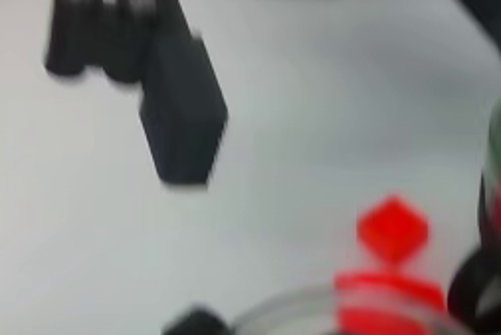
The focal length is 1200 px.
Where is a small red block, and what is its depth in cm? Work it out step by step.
Position in the image: (391, 230)
Endpoints: (373, 210), (415, 252)
Span in pixels = √((415 - 373)² + (252 - 210)²) = 59 px
True span ≈ 1.8 cm
Depth = focal length × true span / span in pixels = 1200 × 1.8 / 59 = 36.6 cm
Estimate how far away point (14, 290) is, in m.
0.360
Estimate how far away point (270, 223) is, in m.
0.378
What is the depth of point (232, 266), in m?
0.367
